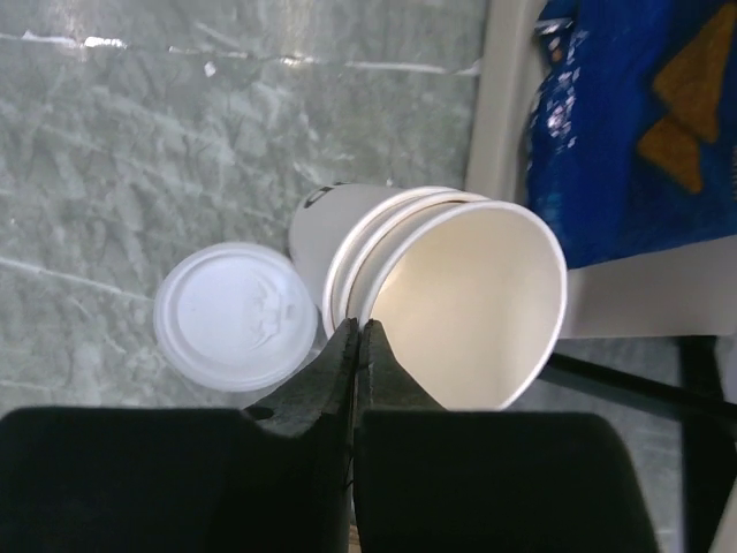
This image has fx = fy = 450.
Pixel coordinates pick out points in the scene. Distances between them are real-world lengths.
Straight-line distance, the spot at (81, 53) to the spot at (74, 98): 2 cm.
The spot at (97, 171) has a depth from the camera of 25 cm.
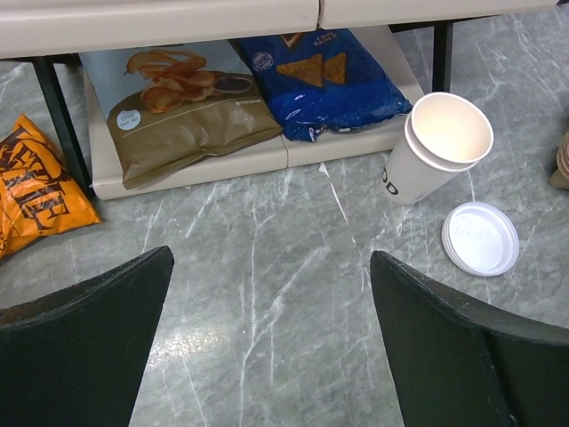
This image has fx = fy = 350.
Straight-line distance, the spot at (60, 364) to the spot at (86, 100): 44 cm.
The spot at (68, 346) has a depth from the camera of 8 cm.
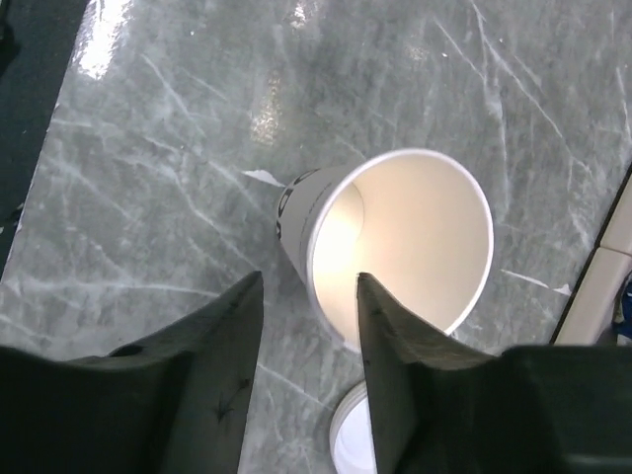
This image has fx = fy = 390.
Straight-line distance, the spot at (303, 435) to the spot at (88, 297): 18 cm.
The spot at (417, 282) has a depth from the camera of 20 cm.
